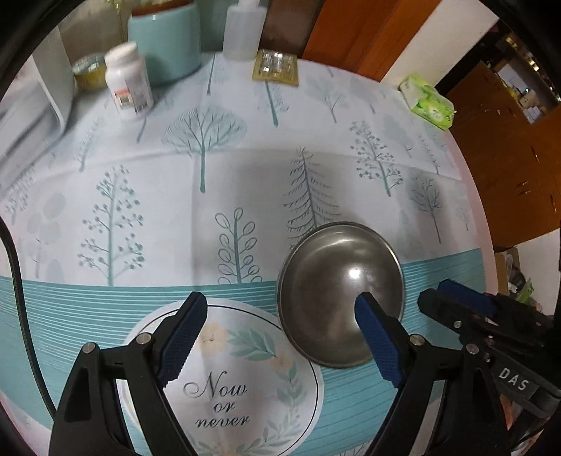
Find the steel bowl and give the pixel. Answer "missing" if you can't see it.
(336, 287)

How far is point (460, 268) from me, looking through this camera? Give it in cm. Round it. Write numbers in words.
twenty-six centimetres

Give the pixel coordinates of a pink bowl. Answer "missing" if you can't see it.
missing

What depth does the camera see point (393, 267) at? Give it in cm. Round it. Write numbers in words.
sixteen centimetres

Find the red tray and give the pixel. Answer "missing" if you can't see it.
missing

